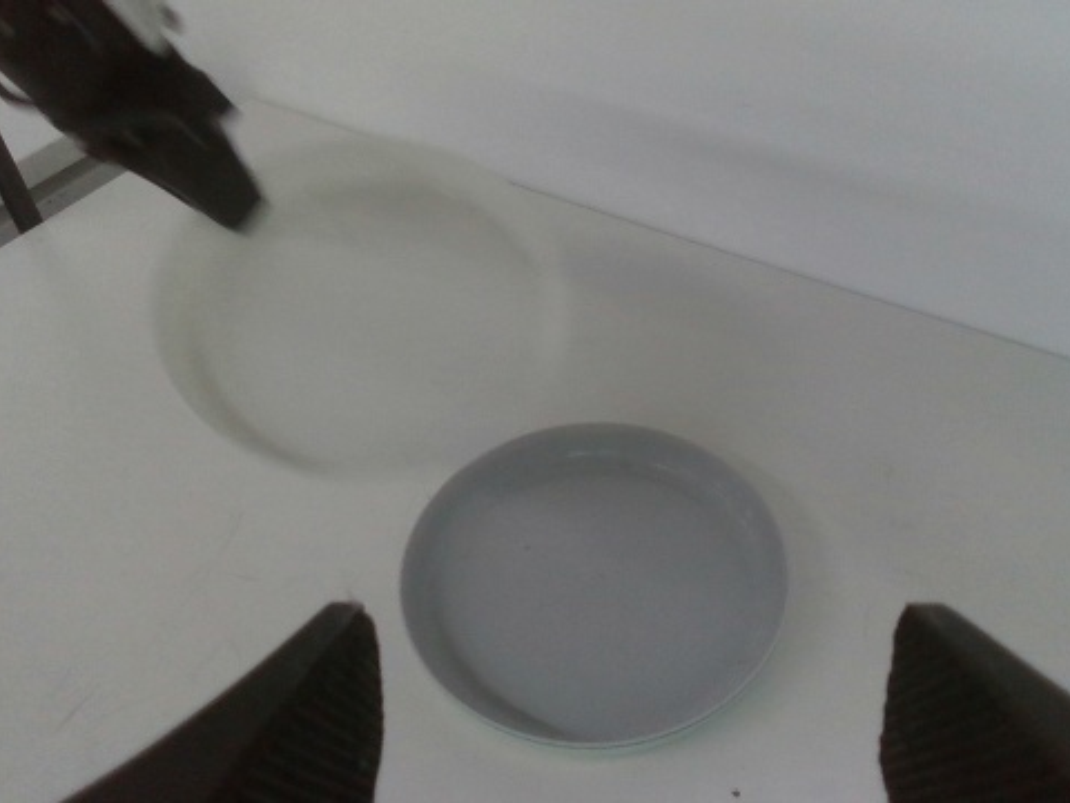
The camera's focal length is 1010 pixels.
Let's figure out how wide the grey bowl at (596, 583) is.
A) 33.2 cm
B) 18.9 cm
B) 18.9 cm
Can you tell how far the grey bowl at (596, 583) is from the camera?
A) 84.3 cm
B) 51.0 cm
B) 51.0 cm
